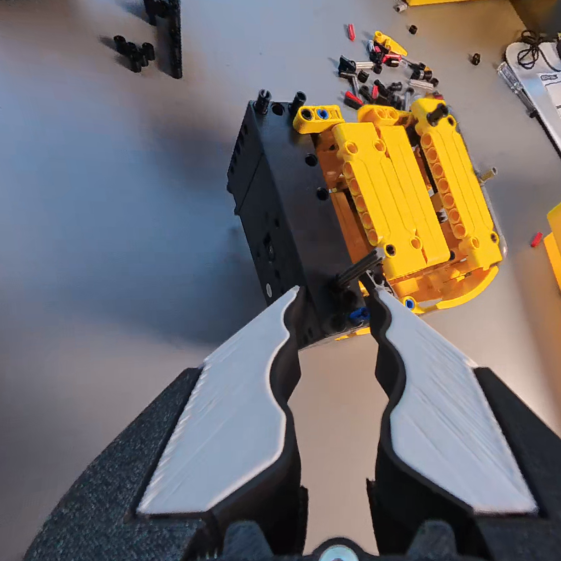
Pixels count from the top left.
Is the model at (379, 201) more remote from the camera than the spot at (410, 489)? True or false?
true
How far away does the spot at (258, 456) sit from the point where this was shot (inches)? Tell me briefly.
2.7 inches.
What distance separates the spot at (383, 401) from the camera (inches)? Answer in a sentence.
I'd say 8.8 inches.
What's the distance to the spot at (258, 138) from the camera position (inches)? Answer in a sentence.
It's 6.7 inches away.
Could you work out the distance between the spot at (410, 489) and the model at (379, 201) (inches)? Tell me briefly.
Approximately 5.0 inches.
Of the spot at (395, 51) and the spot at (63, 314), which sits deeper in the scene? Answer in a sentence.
I'd go with the spot at (395, 51).
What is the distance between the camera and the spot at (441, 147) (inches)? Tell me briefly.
Roughly 7.0 inches from the viewpoint.
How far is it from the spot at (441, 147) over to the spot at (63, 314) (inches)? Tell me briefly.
~8.6 inches
